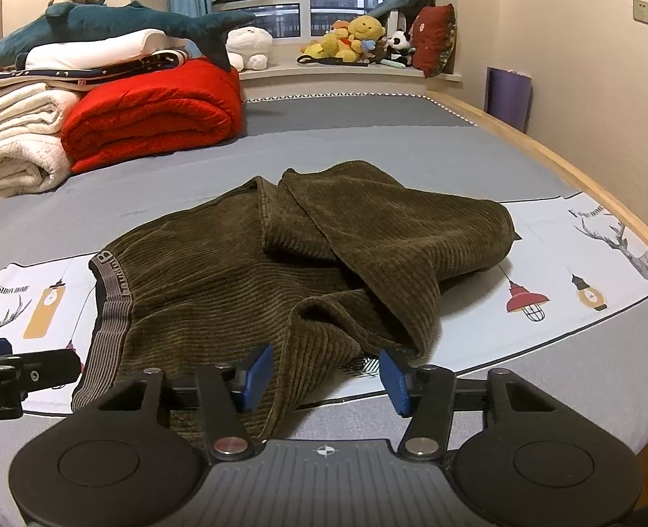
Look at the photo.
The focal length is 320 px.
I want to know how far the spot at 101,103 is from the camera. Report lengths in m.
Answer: 0.66m
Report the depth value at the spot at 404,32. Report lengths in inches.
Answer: 49in
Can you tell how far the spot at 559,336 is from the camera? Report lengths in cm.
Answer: 32cm
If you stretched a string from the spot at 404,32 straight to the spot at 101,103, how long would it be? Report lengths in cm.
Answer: 135cm
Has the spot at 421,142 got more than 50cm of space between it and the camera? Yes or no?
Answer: yes
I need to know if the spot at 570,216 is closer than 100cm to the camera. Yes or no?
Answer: yes
